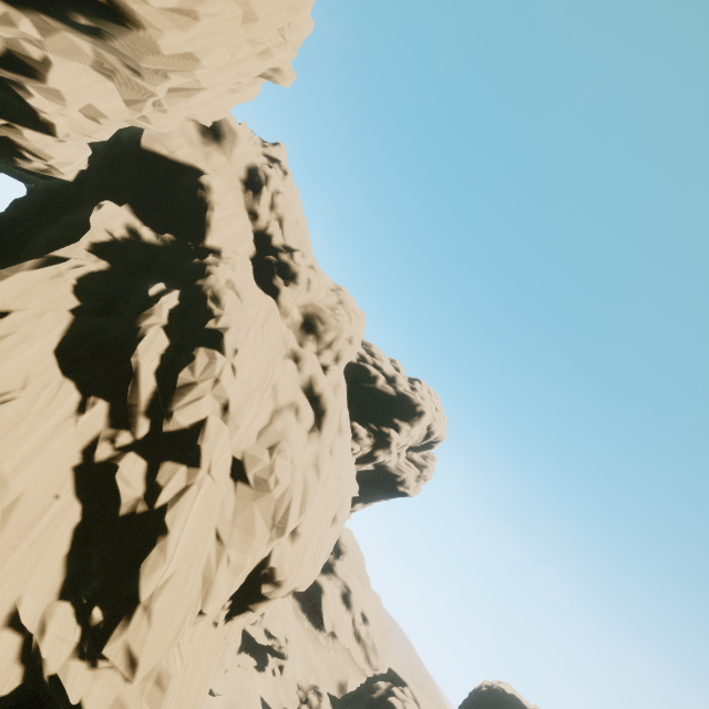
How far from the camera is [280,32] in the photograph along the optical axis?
14.7m

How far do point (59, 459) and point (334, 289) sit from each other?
26999mm

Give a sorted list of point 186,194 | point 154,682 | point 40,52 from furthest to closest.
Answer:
1. point 186,194
2. point 40,52
3. point 154,682

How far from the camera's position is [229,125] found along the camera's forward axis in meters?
30.5

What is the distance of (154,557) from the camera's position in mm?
13625

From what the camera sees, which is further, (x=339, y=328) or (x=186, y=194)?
(x=339, y=328)

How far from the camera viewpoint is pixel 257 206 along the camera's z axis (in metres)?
32.2

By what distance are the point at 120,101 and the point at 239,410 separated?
1566 cm

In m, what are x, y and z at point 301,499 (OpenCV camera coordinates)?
(-3.02, 8.30, 20.34)

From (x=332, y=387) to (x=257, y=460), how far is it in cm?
995

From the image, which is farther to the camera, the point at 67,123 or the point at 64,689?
the point at 67,123

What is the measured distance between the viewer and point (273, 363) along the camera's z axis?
77.2 feet

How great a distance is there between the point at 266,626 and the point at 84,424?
59026mm

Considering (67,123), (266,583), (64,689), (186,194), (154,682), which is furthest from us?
(186,194)

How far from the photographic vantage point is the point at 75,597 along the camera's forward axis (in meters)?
12.1

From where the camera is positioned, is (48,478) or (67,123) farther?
(67,123)

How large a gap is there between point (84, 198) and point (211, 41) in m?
17.5

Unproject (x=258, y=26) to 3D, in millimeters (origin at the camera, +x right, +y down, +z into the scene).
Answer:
(-3552, -12176, 13141)

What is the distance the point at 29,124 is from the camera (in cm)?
1620

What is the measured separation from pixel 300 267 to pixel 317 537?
2216 cm

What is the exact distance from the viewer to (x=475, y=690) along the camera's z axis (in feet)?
208

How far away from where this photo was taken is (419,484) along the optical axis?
180 feet

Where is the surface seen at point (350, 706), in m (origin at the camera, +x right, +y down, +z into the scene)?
(-0.61, 55.69, 56.12)
